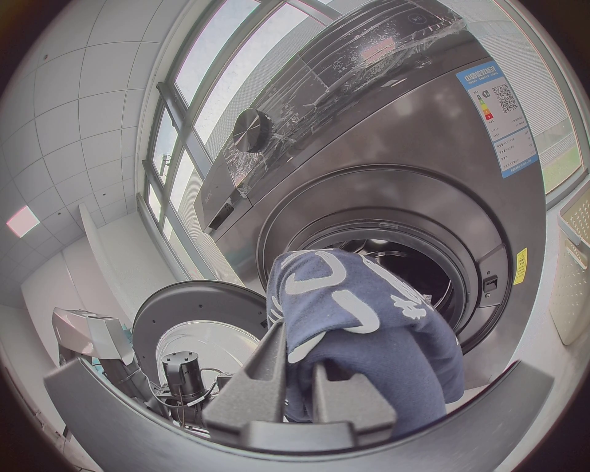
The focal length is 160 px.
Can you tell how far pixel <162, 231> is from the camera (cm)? Approximately 287.9cm.
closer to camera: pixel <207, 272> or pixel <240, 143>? That would be pixel <240, 143>.
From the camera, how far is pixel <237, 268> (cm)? 38.6cm, roughly.
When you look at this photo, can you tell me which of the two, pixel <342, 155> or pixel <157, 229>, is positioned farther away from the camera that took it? Pixel <157, 229> is the farther one.
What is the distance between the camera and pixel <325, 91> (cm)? I'd say 12.4cm.
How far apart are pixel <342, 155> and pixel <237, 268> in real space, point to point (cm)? Estimated: 34.6cm.
